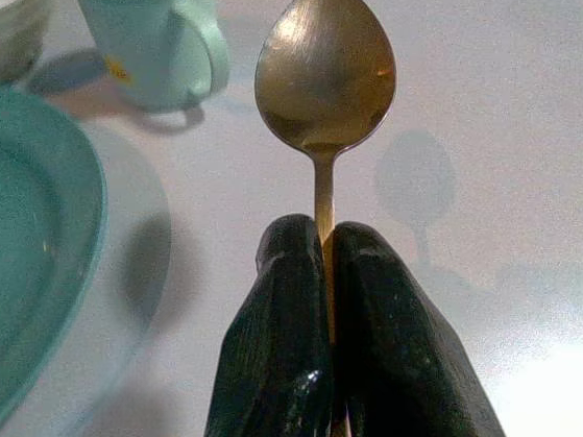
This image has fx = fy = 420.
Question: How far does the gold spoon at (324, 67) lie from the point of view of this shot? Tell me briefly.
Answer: Close to 12.3 cm.

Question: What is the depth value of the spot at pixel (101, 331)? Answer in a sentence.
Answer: The camera is 17.5 cm from the spot at pixel (101, 331).

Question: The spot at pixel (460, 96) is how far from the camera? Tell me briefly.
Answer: Roughly 26.0 cm from the viewpoint.

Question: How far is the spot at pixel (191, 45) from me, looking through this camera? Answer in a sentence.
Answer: It's 23.6 cm away.

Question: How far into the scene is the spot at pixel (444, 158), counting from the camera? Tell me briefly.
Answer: About 23.0 cm.

